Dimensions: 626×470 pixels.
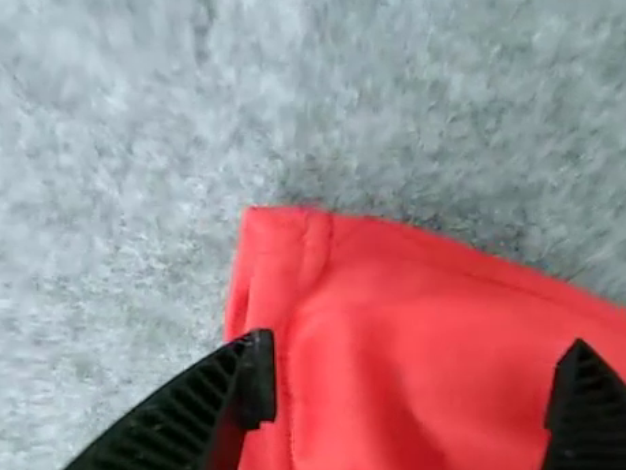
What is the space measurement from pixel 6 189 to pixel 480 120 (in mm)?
110

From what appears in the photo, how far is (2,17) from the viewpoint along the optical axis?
0.131m

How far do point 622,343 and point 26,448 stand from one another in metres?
0.157

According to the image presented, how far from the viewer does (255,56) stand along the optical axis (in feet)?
0.439

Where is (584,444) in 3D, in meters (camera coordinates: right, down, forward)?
(0.041, 0.031, 0.094)

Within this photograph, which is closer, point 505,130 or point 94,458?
point 94,458

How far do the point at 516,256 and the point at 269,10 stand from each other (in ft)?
0.265

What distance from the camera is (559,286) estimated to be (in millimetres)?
145

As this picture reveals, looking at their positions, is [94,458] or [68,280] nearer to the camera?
[94,458]

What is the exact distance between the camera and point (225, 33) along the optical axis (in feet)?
0.434

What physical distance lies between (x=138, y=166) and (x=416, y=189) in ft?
0.212

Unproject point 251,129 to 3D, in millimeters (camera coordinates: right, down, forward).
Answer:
(-14, -24, 139)

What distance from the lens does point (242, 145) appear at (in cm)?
14.1

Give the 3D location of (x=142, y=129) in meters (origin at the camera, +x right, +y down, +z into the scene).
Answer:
(-0.038, -0.024, 0.139)

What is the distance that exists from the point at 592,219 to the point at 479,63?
47mm

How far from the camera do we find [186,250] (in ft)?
0.488

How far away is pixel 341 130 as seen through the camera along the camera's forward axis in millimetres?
140

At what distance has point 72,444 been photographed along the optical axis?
16.9cm

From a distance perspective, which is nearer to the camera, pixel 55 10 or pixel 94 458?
pixel 94 458

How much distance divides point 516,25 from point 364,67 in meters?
0.033

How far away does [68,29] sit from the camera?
0.132 metres
